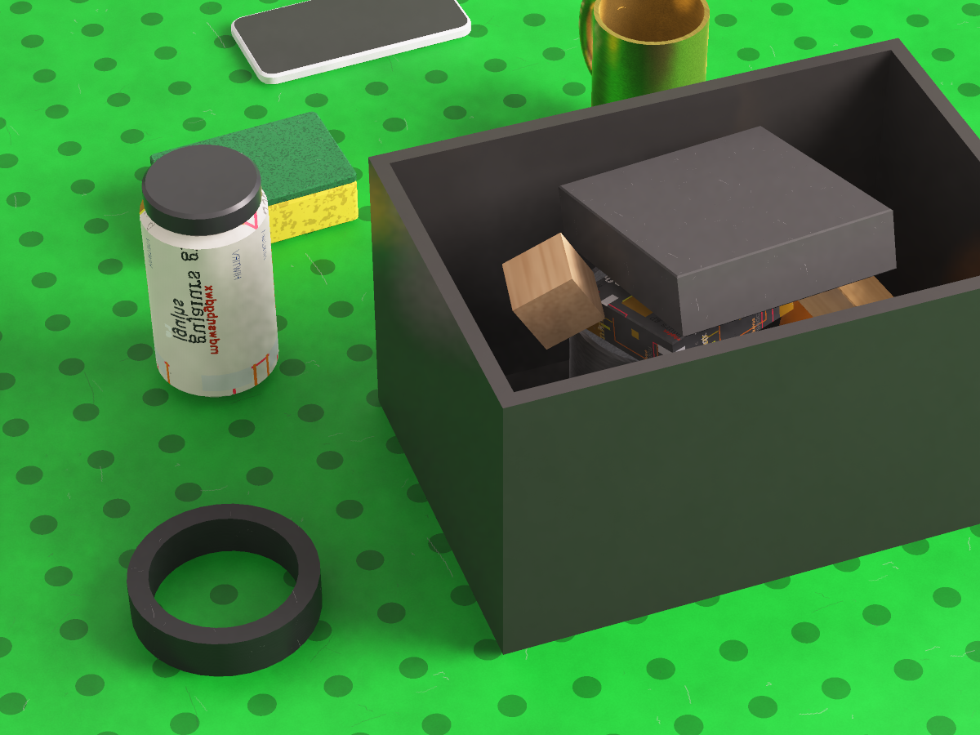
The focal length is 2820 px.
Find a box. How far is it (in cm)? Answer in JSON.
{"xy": [727, 229], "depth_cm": 138.3}
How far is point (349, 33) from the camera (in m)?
1.796
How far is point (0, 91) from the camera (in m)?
1.766
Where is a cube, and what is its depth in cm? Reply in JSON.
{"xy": [553, 291], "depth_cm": 139.5}
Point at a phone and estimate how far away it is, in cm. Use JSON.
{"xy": [342, 33], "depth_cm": 179.6}
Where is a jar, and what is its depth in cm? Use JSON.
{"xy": [209, 270], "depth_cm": 148.8}
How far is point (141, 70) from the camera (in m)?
1.781
